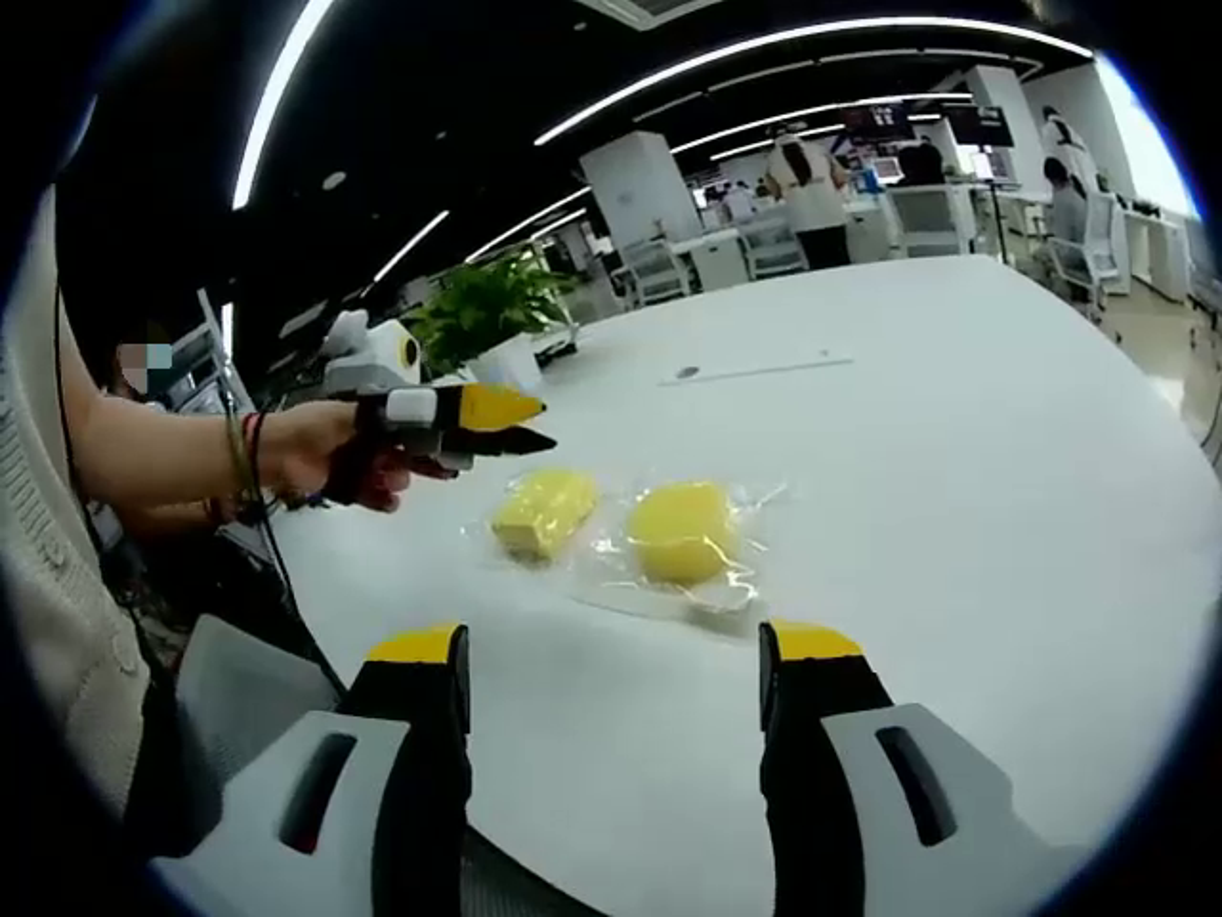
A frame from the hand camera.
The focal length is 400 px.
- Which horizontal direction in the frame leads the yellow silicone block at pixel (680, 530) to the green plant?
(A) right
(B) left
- B
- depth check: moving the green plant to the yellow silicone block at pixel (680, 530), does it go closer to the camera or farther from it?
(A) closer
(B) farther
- A
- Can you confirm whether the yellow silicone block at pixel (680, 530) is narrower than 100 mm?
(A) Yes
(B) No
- A
